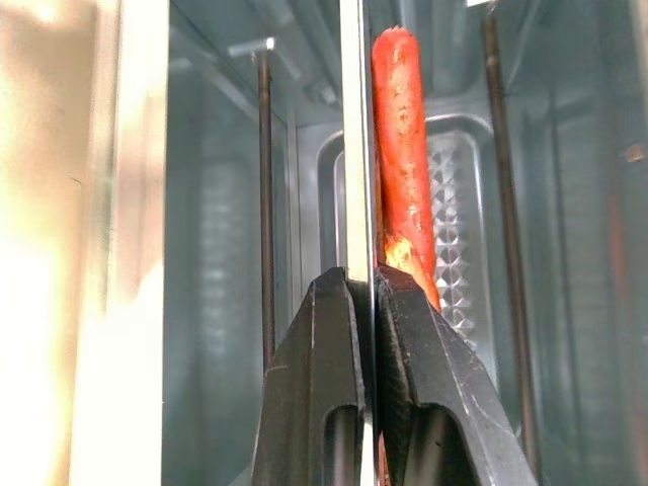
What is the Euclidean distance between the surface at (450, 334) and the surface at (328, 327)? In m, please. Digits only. 0.021
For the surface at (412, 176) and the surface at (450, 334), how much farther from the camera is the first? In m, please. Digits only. 0.039
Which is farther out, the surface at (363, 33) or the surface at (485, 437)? surface at (363, 33)
